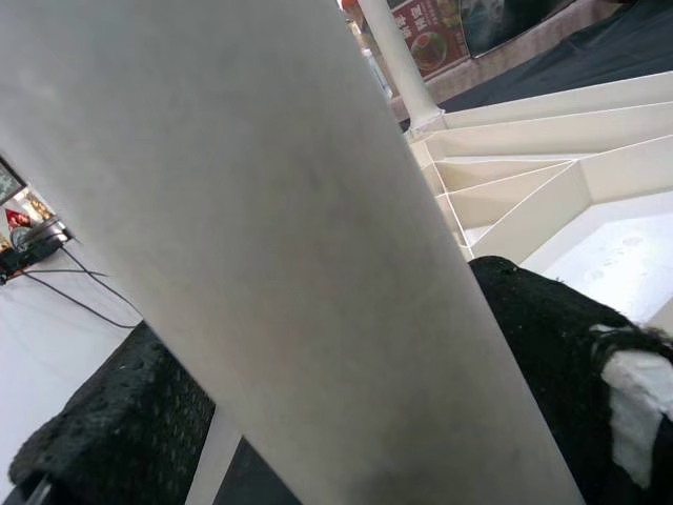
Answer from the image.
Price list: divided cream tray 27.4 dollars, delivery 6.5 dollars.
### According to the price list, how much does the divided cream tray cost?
The divided cream tray costs 27.4 dollars.

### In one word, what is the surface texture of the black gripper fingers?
Rough

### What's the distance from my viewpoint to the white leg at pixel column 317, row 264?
Maybe 5.6 centimeters.

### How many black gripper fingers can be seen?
There are two black gripper fingers in view.

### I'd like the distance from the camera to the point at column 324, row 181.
The point at column 324, row 181 sits about 5.4 centimeters away.

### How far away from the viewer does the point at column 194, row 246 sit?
About 5.4 centimeters from the camera.

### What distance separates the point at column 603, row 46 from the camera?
Close to 56.4 centimeters.

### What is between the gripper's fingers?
A thick, pale grey, tube-like object is between the fingers.

